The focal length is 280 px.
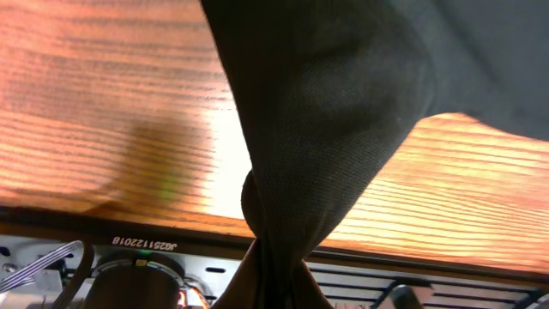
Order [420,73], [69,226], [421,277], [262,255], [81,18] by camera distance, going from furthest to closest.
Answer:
[421,277] > [69,226] > [420,73] > [81,18] > [262,255]

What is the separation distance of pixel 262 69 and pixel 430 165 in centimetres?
15.6

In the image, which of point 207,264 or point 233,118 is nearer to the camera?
point 233,118

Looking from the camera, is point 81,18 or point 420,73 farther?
point 420,73

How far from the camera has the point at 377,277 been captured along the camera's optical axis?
0.27 metres

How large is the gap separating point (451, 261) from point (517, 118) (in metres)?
0.17

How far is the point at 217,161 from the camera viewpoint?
0.20 m

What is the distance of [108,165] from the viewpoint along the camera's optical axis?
19.3cm

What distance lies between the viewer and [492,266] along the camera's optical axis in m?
0.30

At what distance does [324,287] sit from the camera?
267mm

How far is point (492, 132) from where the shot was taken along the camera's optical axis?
20.4 centimetres

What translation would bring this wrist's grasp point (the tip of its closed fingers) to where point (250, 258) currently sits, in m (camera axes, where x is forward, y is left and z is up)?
(-0.019, 0.006, 0.005)

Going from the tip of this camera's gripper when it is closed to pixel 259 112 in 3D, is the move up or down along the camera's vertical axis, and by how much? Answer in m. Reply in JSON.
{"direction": "up", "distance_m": 0.056}

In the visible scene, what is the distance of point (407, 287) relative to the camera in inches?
10.61

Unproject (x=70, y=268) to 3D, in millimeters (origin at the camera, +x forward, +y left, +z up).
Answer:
(215, 160, -88)

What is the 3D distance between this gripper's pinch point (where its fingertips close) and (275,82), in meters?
0.09

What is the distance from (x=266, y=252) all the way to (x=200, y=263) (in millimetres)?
166

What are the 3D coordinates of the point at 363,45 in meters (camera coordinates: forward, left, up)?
(0.151, -0.047, 0.059)

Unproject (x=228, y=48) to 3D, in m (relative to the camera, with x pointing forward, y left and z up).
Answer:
(0.146, 0.025, 0.056)

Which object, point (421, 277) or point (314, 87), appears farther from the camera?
point (421, 277)

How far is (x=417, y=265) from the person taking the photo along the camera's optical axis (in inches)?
10.84

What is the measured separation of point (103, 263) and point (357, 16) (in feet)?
0.75

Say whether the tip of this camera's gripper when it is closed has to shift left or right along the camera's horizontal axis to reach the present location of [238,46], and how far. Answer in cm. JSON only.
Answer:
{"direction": "left", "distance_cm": 1.8}

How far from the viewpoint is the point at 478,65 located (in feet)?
0.57

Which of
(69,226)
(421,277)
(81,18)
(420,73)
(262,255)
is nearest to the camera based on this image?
(262,255)

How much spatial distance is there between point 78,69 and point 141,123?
43 mm
